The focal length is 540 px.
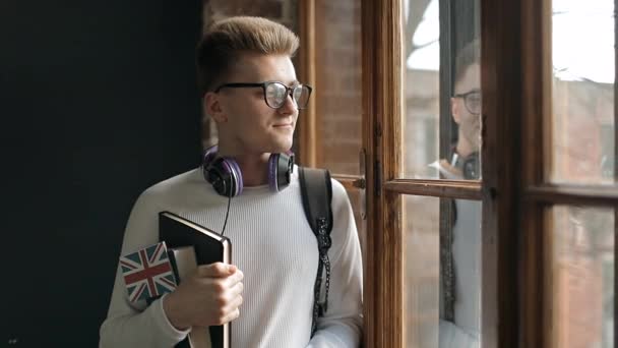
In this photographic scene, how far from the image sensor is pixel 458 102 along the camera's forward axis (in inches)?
33.1

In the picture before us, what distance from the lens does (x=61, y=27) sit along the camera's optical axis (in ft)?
5.75

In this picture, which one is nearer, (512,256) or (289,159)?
(512,256)

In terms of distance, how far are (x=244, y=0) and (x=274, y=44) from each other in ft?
2.62

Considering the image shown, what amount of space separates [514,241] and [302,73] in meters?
1.09

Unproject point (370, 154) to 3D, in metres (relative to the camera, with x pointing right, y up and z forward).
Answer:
(0.12, 0.04, 1.04)

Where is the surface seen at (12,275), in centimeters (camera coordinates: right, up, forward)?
(-94, -32, 173)

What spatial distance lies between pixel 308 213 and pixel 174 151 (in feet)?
3.27

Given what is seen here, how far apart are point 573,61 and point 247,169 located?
2.00ft

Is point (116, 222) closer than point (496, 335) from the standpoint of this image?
No

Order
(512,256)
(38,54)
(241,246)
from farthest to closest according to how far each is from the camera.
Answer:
(38,54) > (241,246) > (512,256)

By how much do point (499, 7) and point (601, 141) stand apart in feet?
0.66

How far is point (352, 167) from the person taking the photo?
1.40 m

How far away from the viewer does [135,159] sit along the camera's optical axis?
185 cm

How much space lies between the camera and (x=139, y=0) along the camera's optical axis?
6.03ft

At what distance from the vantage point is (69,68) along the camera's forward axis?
1.76 metres

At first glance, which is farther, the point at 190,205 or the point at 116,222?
the point at 116,222

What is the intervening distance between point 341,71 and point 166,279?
2.61 ft

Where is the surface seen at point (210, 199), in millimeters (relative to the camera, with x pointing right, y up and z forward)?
(-182, -48, 1010)

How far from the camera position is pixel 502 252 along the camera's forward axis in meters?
0.65

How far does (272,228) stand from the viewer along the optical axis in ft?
3.25

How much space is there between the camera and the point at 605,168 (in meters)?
0.55

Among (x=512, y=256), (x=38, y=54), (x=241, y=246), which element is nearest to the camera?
(x=512, y=256)
